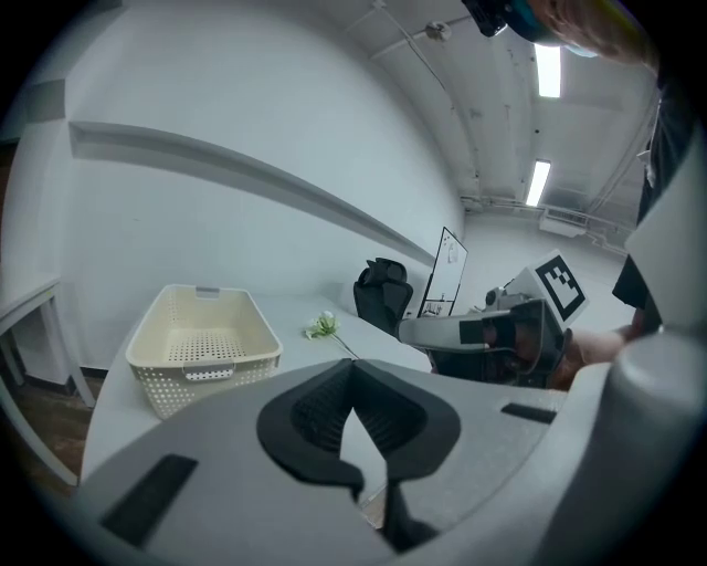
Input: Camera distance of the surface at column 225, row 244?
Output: about 82.7 centimeters
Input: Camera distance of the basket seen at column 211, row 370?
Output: about 17.6 centimeters
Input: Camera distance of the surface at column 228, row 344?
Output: about 39.9 centimeters
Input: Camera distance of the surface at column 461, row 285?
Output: about 382.2 centimeters
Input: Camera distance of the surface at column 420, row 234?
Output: about 216.4 centimeters
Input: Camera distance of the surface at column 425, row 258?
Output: about 274.6 centimeters
